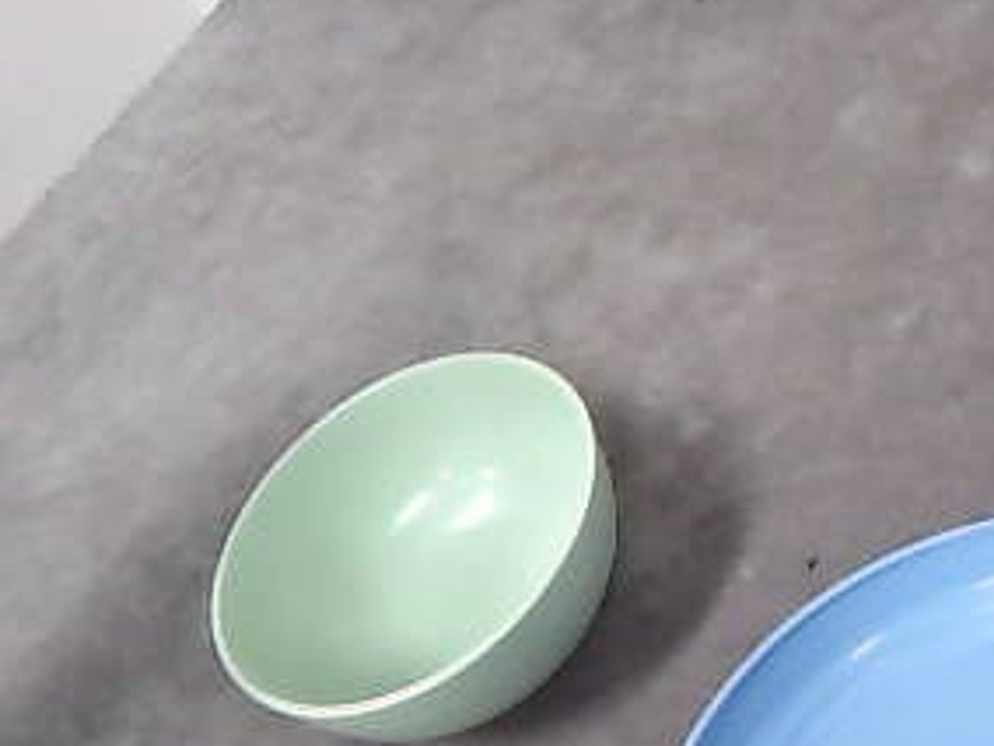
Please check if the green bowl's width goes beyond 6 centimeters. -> Yes
